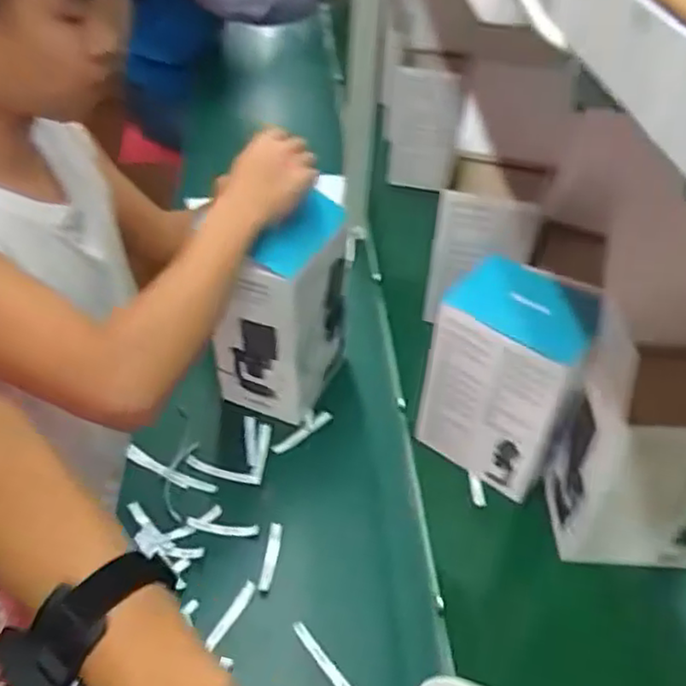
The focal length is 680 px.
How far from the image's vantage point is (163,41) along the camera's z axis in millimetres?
1908

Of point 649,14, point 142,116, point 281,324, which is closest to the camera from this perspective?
point 649,14

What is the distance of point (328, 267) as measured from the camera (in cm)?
81.2

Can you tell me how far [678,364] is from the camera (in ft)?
2.171

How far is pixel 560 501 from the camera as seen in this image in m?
0.763

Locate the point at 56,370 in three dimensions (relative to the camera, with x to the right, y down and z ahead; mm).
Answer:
(-244, 24, 581)

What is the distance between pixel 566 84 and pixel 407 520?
1.925ft

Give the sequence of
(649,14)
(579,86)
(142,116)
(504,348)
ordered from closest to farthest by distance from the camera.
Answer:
1. (649,14)
2. (504,348)
3. (579,86)
4. (142,116)

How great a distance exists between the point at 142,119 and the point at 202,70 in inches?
8.90

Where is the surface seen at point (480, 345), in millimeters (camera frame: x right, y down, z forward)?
(145, 2, 715)

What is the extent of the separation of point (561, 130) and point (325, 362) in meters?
0.444

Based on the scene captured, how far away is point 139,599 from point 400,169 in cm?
117.4

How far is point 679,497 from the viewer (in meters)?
0.688

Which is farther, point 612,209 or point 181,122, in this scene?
point 181,122

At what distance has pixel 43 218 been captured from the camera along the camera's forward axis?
0.753 metres

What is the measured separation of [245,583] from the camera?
0.720 m

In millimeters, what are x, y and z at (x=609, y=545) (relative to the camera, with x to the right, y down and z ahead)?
(291, 221, 743)

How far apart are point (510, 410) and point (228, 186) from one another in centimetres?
39.6

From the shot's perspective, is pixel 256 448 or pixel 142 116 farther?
pixel 142 116

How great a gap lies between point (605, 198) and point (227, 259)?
481mm

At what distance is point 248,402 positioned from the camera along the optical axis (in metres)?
0.894

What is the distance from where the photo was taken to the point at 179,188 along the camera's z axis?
1.926 metres

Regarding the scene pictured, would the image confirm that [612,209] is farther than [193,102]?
No
